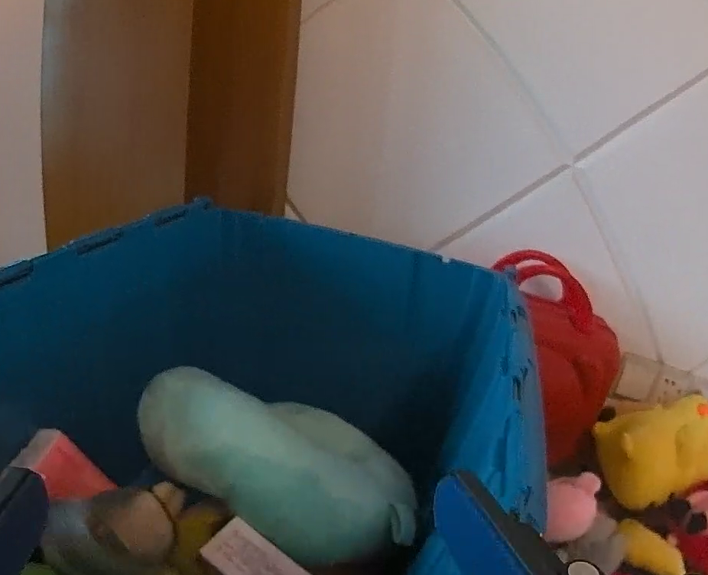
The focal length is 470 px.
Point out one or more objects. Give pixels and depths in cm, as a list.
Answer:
- blue plastic crate (329, 301): 58.3 cm

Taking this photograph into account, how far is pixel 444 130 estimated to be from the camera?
0.671 m

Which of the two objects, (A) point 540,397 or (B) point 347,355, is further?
(B) point 347,355

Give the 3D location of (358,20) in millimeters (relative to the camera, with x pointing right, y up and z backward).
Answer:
(29, 404, -637)

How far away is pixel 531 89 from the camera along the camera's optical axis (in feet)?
2.041

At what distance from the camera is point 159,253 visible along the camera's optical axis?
0.482 m

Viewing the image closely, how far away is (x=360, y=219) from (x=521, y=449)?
0.558 m

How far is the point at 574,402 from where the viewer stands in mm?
583

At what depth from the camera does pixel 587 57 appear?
22.99 inches

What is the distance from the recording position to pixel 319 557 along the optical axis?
0.964ft

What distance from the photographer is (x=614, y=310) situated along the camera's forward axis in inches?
27.09

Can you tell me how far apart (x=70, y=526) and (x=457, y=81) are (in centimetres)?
70.1

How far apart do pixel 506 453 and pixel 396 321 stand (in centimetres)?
34.6

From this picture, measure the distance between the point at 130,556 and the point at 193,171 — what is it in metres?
0.517

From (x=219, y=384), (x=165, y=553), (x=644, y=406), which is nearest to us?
(x=165, y=553)

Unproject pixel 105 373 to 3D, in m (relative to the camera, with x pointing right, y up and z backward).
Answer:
(-0.244, -0.084, -0.414)

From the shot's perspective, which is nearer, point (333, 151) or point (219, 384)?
point (219, 384)

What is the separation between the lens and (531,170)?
661 millimetres
